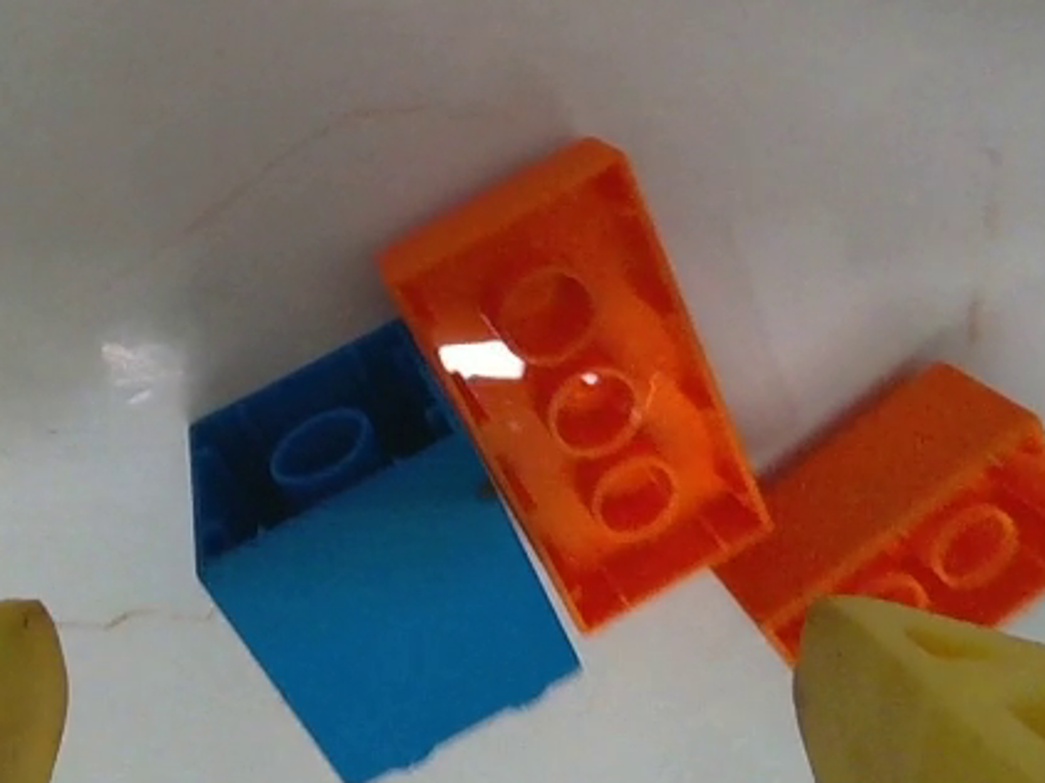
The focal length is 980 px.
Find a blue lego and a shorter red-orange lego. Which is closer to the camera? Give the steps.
Blue lego: pixel (372, 583), depth ≈ 10.5 cm
Shorter red-orange lego: pixel (905, 509), depth ≈ 13.3 cm
Depths: 10.5 < 13.3
Answer: blue lego
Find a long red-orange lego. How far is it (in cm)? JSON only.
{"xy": [570, 372], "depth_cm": 12.5}
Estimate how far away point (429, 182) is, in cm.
12.3
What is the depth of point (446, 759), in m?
0.160
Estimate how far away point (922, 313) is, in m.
0.149
